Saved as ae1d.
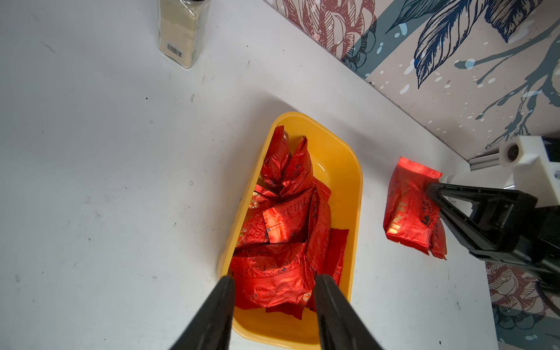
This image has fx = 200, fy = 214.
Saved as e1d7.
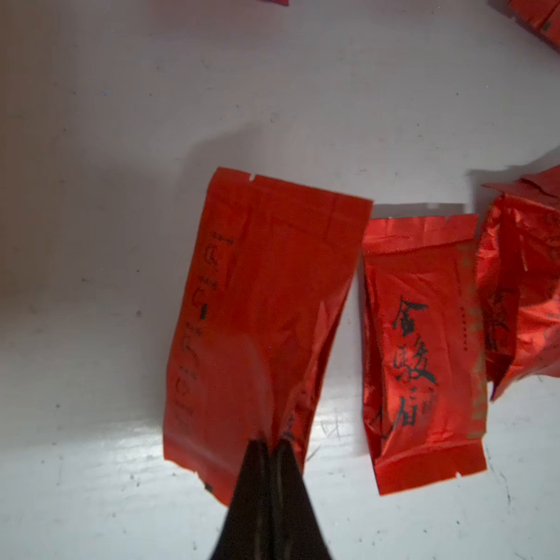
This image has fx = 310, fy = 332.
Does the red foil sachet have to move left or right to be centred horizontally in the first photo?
left
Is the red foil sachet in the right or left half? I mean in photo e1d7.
right
